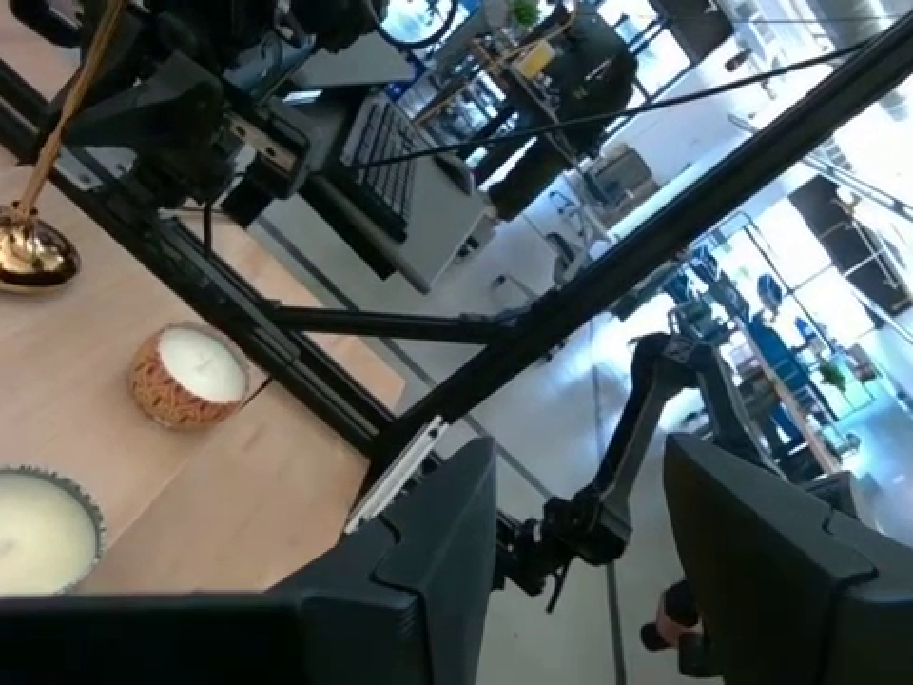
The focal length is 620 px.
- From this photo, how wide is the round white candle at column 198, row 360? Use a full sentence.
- Measured across, the round white candle at column 198, row 360 comes to 0.057 meters.
